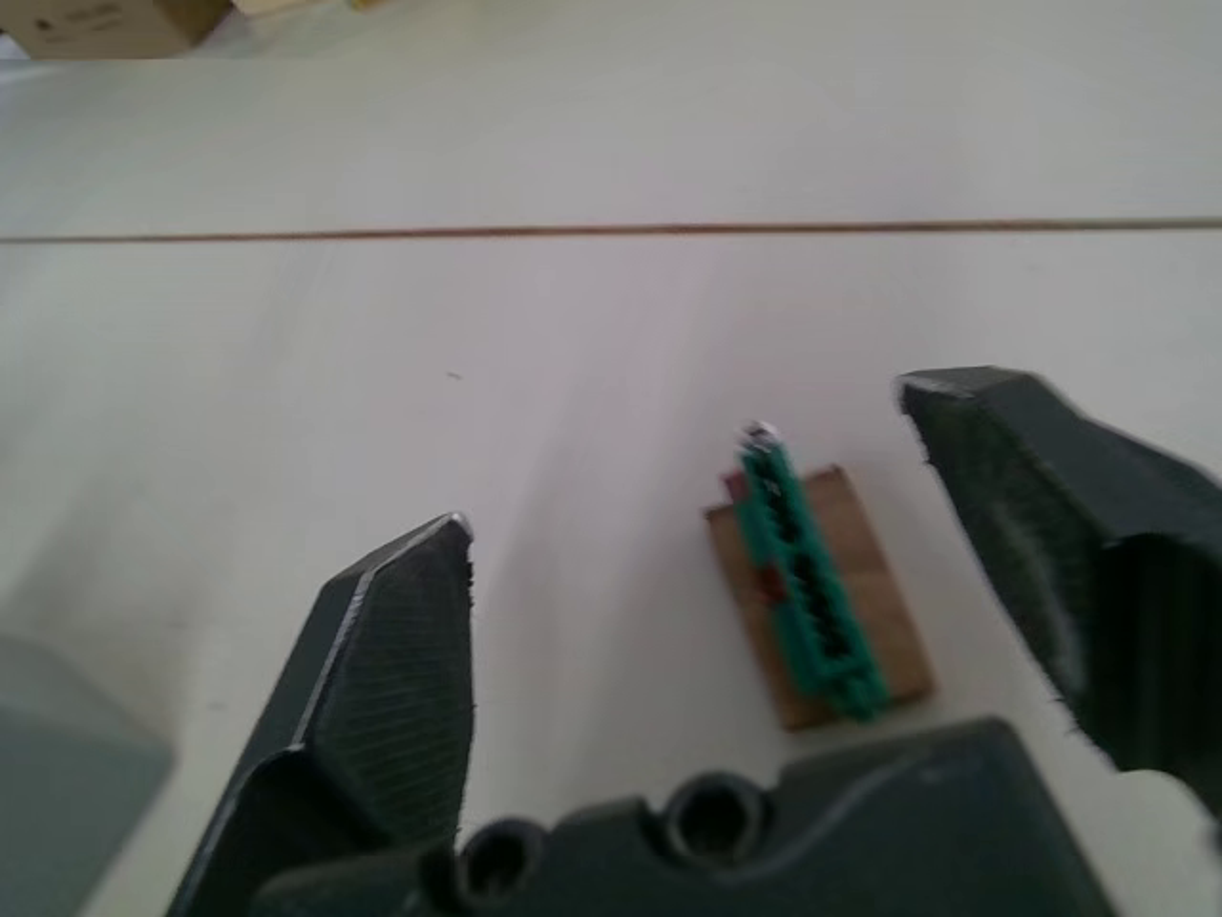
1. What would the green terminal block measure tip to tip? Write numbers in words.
Four centimetres.
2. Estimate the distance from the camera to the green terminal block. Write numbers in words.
Ten centimetres.
